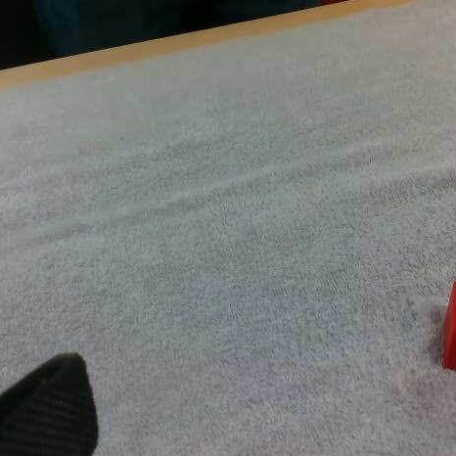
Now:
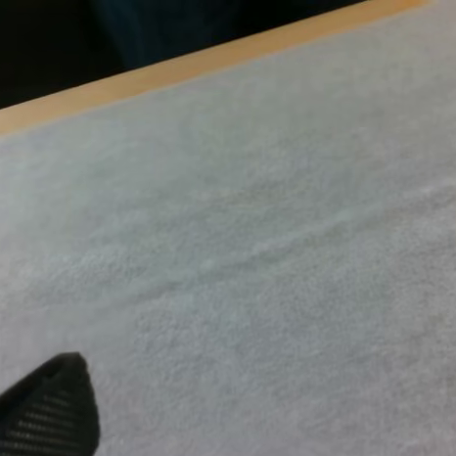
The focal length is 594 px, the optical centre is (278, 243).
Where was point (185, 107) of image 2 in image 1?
[115, 83]
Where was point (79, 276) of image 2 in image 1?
out of view
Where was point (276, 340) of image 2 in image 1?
[188, 275]
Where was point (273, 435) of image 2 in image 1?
[176, 361]
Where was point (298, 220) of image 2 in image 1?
[221, 175]
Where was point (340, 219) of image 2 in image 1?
[263, 174]
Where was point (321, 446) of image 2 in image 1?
[227, 369]
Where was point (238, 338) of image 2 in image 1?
[147, 274]
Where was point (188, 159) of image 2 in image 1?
[113, 124]
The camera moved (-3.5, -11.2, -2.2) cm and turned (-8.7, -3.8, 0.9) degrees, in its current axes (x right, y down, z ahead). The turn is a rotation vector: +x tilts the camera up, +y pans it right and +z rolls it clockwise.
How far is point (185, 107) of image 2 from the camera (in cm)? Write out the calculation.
In image 1: (115, 83)
Lens distortion: small
With the camera's turn undone = (115, 83) rotated by (8.7, 3.8, -0.9) degrees = (146, -13)
Disparity in y = -13 - 107 = -120 px
Pixels from centre = -13 - 243 = -256 px
Depth = (focal length * move down - pixels from centre * move ahead) / disparity = (594 * (-11.2) - (-256) * (-2.2)) / (-120) = (-6652.8 - 563.2) / (-120) = -7216 / (-120) = 60.1 cm
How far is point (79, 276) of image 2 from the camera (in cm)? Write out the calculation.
In image 1: out of view, so can't triangulate
Depth: about 49.4 cm
